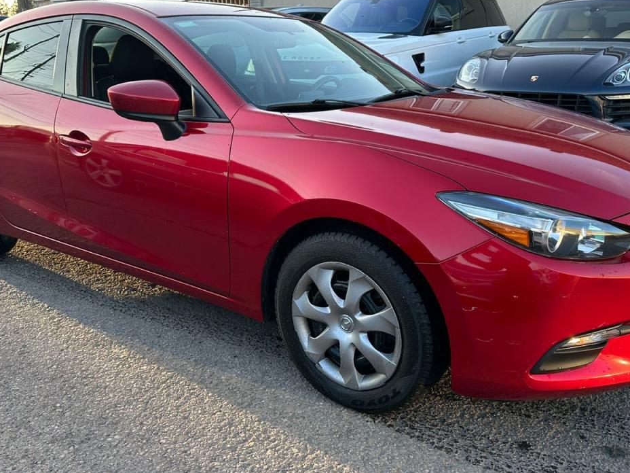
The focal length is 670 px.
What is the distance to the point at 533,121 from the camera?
2988 mm

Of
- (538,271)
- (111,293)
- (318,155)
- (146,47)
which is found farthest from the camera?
(111,293)

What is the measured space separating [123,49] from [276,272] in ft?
4.80

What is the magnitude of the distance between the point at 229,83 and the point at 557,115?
5.26ft

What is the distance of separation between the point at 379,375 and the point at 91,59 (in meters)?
2.17

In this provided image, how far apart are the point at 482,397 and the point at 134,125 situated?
6.24ft

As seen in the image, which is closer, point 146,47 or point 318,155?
point 318,155

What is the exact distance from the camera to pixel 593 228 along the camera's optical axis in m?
2.18

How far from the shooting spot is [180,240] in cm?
300

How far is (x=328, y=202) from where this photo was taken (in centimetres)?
244

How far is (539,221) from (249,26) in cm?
196

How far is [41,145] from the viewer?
3.44m

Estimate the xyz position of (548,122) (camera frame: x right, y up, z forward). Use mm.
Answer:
(1057, 515, 3004)

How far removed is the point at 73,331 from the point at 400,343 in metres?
1.82

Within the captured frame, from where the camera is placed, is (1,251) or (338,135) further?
(1,251)

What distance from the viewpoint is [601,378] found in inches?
89.6

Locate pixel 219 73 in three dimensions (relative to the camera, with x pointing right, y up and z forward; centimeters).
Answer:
(-43, 73, 294)

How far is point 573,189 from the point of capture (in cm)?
225

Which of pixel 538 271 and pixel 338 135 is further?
pixel 338 135

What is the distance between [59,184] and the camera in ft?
11.2

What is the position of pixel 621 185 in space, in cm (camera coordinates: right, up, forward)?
(108, 18, 236)

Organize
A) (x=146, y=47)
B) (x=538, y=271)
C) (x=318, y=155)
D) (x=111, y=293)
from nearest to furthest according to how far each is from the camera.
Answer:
(x=538, y=271) < (x=318, y=155) < (x=146, y=47) < (x=111, y=293)

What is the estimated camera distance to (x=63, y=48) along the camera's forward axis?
11.5 feet
